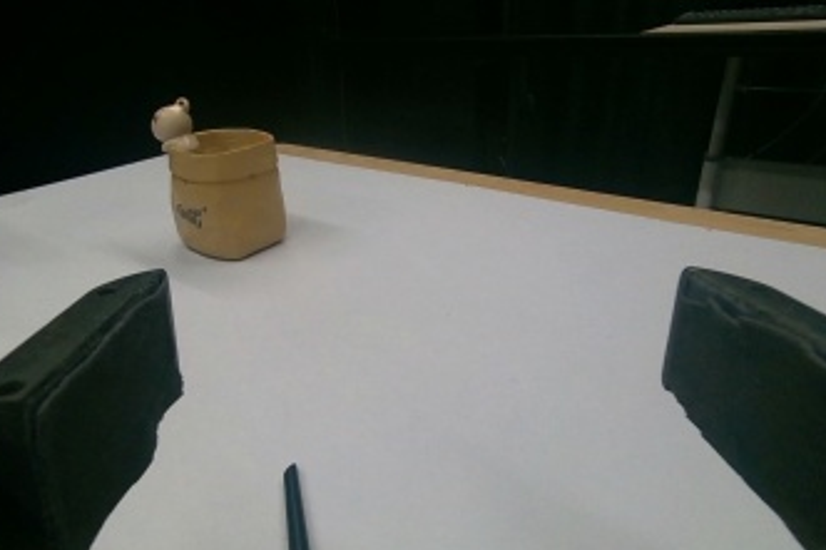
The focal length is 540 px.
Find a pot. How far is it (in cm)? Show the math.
Location: (222, 195)
Edge pixels: (171, 202), (280, 186)
Size in the image = √((280 - 171)² + (202 - 186)²) = 110 px
Actual size ≈ 7.7 cm
Depth = focal length · actual size / size in the image = 540 · 7.7 / 110 = 37.8 cm
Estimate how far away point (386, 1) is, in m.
1.545
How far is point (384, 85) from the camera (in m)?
1.599
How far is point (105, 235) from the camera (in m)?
0.437
